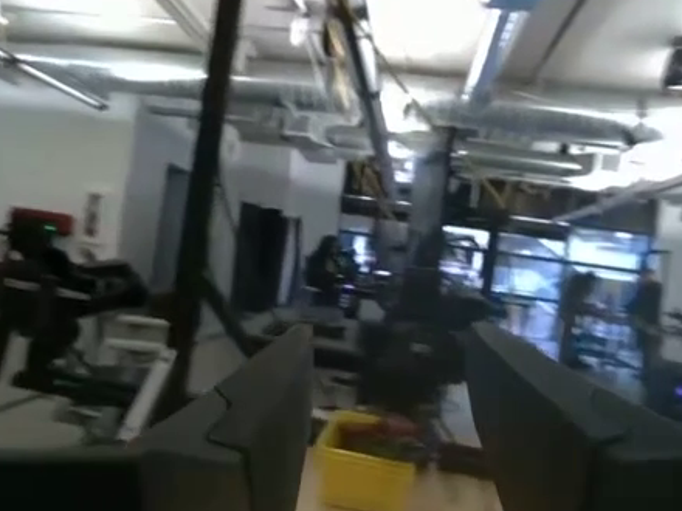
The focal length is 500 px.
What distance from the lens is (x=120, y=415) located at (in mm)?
785

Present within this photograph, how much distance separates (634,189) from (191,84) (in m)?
4.478

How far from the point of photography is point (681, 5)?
3253mm

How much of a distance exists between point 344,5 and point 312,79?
2.320 meters

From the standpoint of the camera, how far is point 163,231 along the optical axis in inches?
217.76

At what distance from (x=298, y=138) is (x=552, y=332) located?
3.371m

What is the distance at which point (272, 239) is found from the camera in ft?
18.303

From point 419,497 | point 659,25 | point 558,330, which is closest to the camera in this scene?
point 419,497

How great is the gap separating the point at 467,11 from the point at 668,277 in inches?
128.75

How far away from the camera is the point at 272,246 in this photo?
5572 mm

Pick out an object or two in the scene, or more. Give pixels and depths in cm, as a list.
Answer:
- yellow basket (363,460): 56.4 cm

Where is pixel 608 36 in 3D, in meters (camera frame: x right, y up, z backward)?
(1.986, 1.629, -3.694)

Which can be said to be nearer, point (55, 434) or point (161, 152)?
point (55, 434)

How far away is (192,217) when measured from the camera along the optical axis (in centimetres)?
79.5

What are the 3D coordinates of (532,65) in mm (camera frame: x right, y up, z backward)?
(1627, 1614, -4248)

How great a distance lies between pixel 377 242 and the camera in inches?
205.77

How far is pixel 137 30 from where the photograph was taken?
4401 mm
